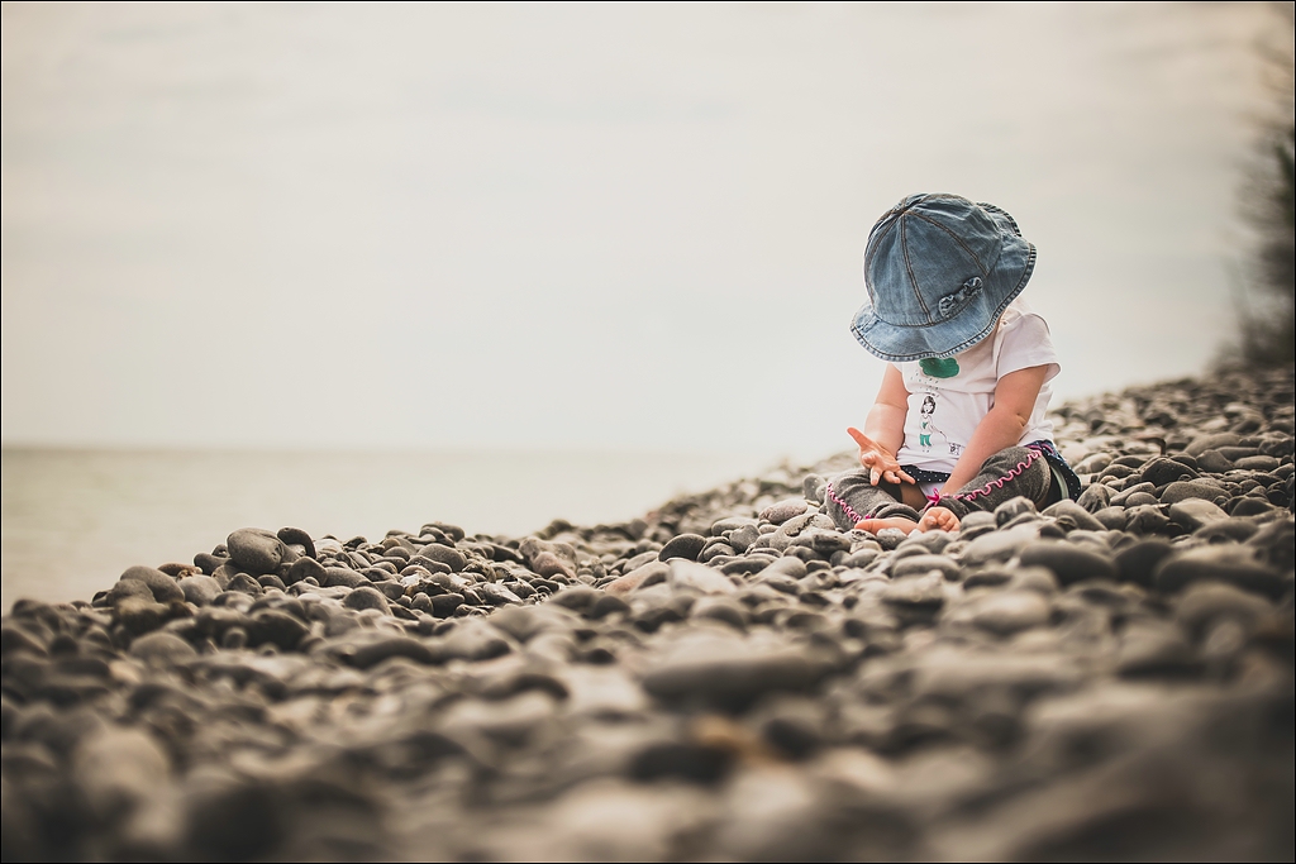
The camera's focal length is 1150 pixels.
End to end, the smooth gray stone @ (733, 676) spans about 0.5 ft.
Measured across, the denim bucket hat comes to 0.8 ft.
